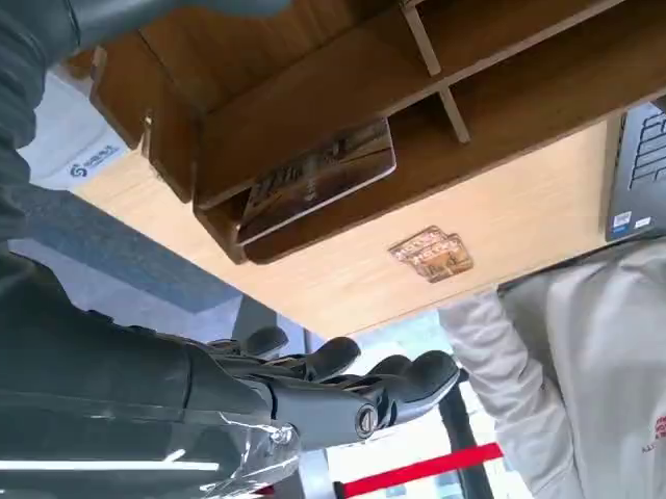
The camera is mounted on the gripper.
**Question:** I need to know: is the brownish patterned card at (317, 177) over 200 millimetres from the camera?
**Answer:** No

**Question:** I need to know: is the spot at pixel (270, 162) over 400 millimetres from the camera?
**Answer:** No

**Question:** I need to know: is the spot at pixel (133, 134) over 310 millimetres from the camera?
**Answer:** No

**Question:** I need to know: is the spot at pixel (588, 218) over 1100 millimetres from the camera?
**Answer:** No

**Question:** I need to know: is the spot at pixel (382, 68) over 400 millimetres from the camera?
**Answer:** No

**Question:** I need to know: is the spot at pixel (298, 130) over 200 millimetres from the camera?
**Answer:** No

